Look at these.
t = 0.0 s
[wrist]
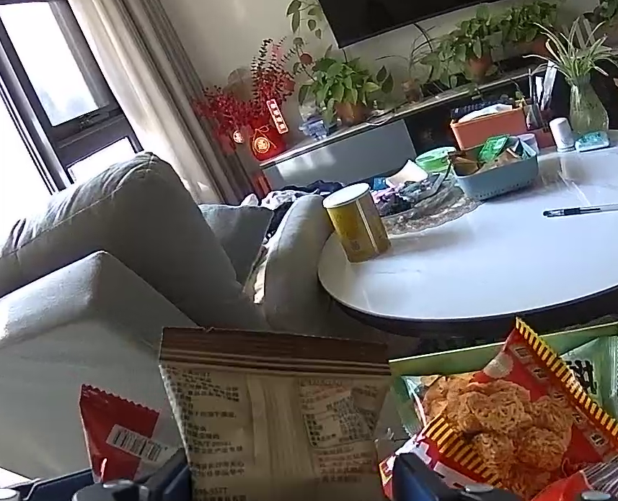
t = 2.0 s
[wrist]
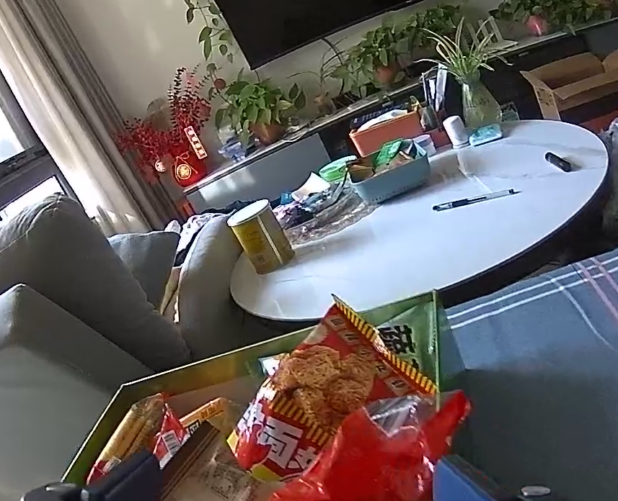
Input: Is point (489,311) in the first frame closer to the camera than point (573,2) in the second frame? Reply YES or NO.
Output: YES.
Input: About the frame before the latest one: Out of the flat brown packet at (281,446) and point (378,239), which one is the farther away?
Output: point (378,239)
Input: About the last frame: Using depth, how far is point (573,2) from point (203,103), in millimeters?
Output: 1788
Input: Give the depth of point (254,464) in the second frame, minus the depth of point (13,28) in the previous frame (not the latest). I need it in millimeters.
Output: -1517
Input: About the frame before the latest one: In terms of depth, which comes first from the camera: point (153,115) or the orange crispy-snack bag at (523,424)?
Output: orange crispy-snack bag at (523,424)
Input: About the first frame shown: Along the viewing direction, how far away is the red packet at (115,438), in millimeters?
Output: 187
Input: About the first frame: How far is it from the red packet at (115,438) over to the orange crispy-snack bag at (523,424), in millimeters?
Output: 174
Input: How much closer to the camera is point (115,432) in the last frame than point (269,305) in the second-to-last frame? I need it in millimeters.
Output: 439
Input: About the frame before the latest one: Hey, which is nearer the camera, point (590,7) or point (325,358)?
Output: point (325,358)
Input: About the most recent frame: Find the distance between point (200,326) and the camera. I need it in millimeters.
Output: 862
